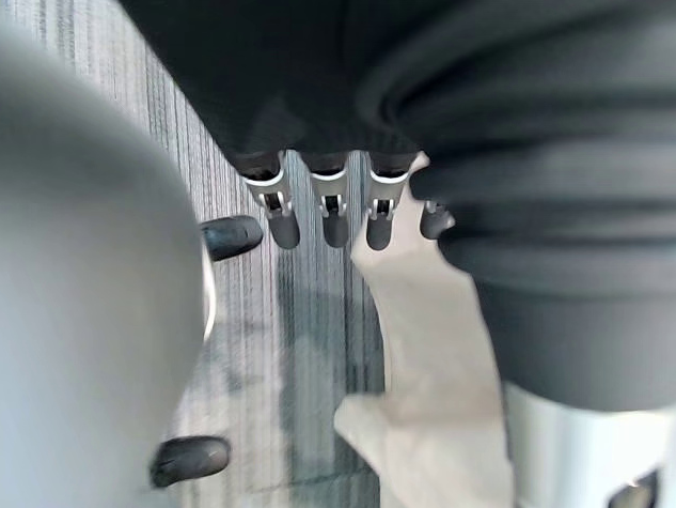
depth reading for the surface at (660, 33) (cm): 3.9
the surface at (265, 125) camera range (cm): 8.7
the surface at (584, 393) range from camera (cm): 6.1
the surface at (387, 236) observed depth (cm): 18.2
